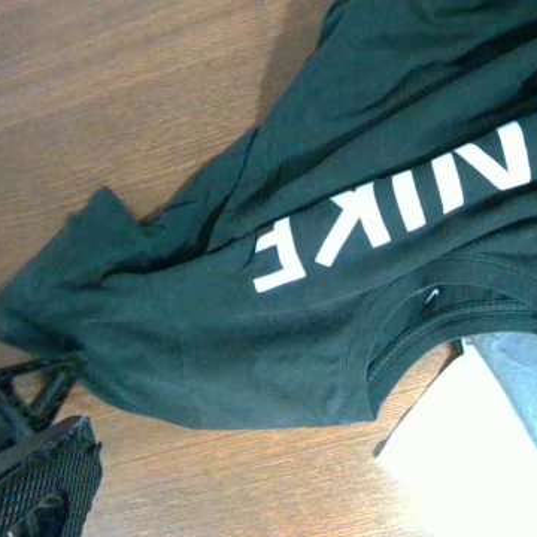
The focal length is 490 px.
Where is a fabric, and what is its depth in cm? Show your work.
Position in the image: (500, 143)
Edges: (307, 63), (520, 329)
Apparent size = √((520 - 307)² + (329 - 63)²) = 341 px
True size ≈ 28.2 cm
Distance from the camera = focal length × true size / apparent size = 490 × 28.2 / 341 = 40.5 cm
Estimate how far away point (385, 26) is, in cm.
40.6
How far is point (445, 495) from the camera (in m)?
0.40
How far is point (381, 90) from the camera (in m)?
0.41
